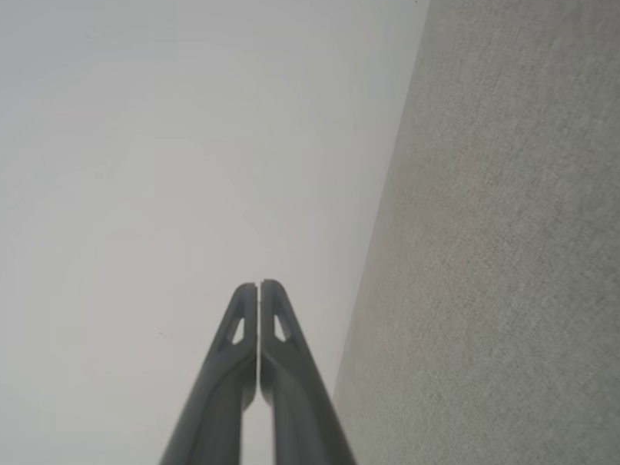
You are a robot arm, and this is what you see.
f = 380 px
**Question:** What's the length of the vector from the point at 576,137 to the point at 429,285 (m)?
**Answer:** Around 0.147 m, point to point.

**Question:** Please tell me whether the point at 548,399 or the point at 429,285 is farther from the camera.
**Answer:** That's the point at 429,285.

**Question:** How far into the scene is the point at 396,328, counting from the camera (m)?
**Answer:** Close to 0.348 m.

